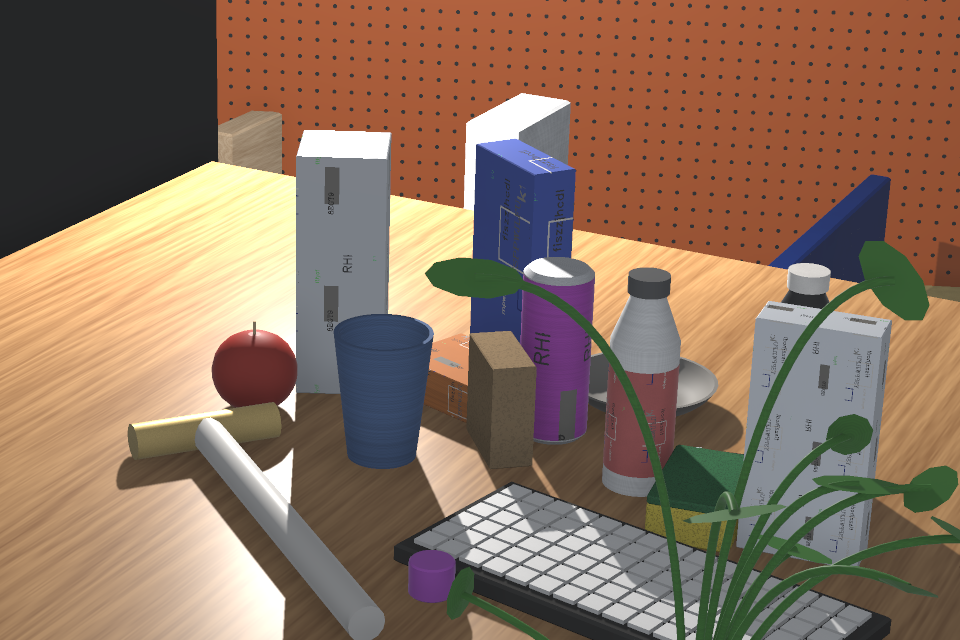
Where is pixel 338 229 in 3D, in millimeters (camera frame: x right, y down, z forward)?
(-108, -69, 1653)

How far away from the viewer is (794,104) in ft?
12.523

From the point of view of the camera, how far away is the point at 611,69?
12.524 feet

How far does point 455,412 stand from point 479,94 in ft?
7.337

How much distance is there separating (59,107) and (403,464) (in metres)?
0.613

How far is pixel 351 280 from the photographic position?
166.8 centimetres

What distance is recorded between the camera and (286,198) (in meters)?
2.154

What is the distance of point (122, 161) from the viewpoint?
2.111 meters

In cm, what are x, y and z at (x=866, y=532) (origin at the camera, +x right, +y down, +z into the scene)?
(26.2, 14.4, 146.9)

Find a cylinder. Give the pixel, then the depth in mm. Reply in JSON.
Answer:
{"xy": [430, 575], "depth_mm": 1387}

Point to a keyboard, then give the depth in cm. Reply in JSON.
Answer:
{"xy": [608, 573], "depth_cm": 140.5}

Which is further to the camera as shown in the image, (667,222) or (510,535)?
(667,222)

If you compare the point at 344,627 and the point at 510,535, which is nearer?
the point at 344,627

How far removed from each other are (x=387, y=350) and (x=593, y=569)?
235 millimetres

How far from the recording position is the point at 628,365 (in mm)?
1517

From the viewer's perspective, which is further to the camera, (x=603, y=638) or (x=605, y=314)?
(x=605, y=314)

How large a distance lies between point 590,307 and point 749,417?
0.197m

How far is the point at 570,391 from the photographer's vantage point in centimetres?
161.1

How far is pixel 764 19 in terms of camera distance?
148.26 inches
